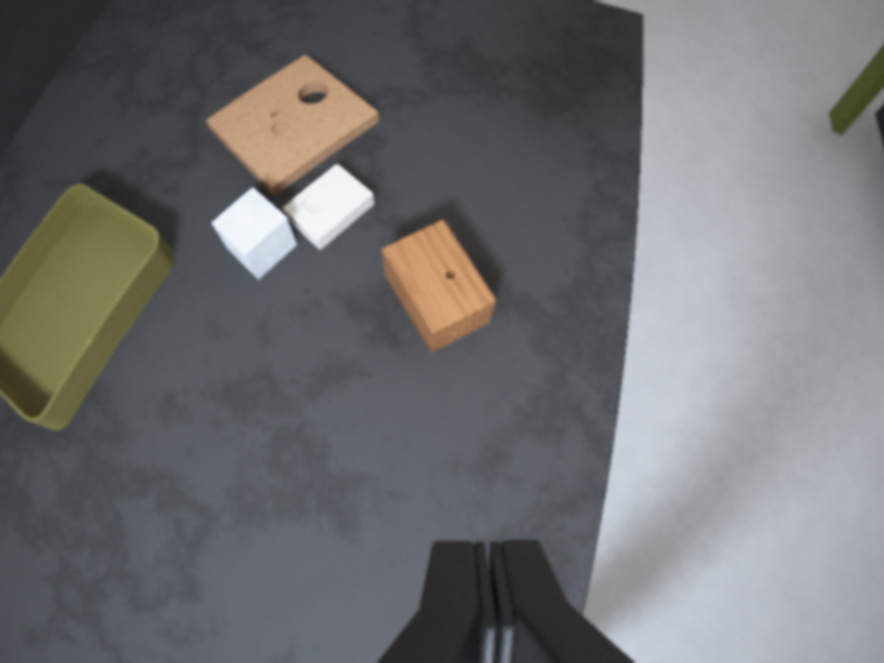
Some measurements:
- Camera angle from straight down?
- 20°
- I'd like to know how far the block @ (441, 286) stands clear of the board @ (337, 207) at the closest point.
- 6 cm
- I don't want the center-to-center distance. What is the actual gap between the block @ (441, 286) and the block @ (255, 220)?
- 9 cm
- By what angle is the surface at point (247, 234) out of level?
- 1°
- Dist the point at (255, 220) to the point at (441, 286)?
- 16 cm
